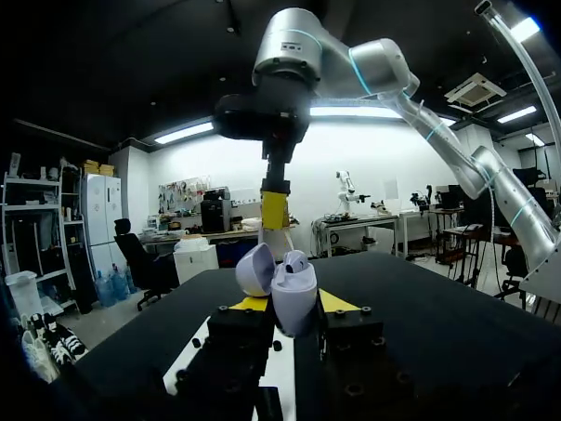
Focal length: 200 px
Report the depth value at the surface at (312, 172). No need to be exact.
Approximately 3.0 m.
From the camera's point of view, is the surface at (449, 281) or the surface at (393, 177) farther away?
That's the surface at (393, 177).
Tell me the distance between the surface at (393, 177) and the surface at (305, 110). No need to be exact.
The distance is about 3.3 m.
